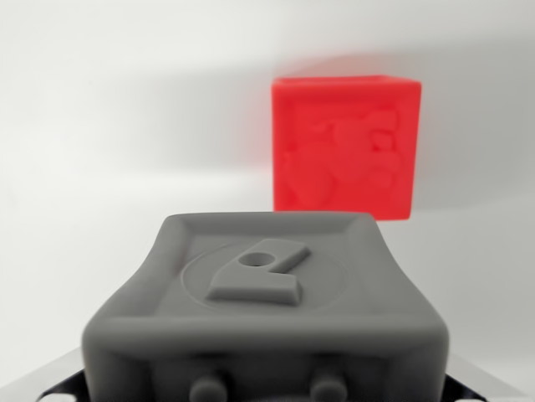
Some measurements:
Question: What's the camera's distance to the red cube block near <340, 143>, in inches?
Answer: 6.3 in or so.

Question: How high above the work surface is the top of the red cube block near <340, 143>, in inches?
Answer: It reaches 2.1 in.

